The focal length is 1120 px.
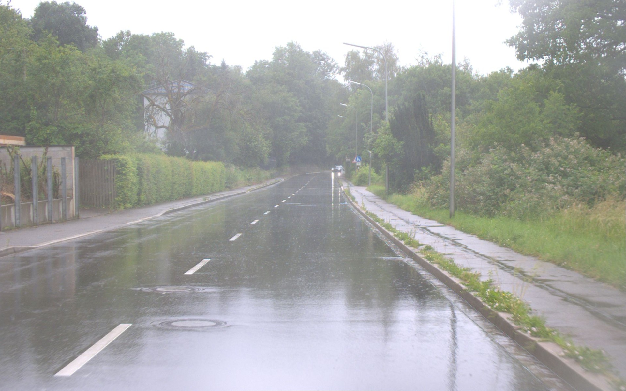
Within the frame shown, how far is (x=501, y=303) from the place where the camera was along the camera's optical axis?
12000mm

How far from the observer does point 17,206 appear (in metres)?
29.2

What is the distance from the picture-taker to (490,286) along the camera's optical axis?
13660mm

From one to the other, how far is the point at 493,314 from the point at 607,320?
5.20 ft

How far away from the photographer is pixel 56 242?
24.2 m

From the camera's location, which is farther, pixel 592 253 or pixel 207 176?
pixel 207 176

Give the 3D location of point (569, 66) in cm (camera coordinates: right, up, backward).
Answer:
(835, 403, -3614)

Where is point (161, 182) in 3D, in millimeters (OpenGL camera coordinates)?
(-6749, 415, -50554)

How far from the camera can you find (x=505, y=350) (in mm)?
11533

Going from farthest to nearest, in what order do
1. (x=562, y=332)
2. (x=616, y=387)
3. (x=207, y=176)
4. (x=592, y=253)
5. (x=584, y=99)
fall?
(x=207, y=176) → (x=584, y=99) → (x=592, y=253) → (x=562, y=332) → (x=616, y=387)

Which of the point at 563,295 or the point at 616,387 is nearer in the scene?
the point at 616,387

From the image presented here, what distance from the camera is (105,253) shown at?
44.6 m

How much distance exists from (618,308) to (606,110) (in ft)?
96.0

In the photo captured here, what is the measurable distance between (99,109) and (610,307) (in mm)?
37704

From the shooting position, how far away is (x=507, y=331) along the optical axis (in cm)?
1088

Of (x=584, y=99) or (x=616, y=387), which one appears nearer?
(x=616, y=387)

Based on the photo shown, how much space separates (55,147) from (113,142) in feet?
28.9

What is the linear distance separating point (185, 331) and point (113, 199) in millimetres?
34141

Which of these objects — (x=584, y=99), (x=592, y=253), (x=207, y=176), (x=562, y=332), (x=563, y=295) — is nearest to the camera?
(x=562, y=332)

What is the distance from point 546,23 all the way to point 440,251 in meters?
20.9

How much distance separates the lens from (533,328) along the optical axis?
10354 mm

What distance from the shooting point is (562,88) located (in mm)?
35909

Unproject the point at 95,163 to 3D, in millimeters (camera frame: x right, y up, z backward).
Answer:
(-8578, 1101, -44501)
